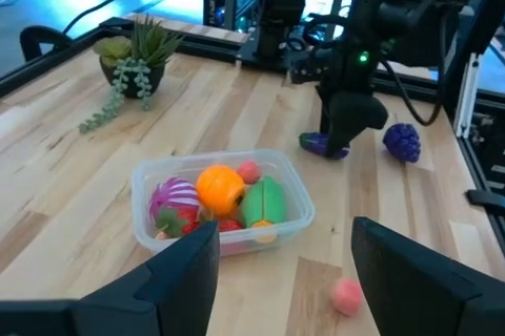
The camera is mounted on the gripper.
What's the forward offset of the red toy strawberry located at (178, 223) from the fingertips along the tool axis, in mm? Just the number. 182
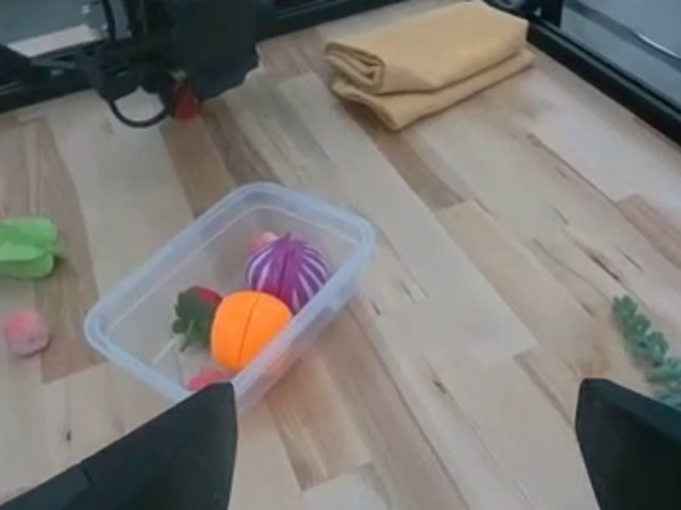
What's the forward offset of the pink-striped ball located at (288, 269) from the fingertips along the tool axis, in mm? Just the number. 297
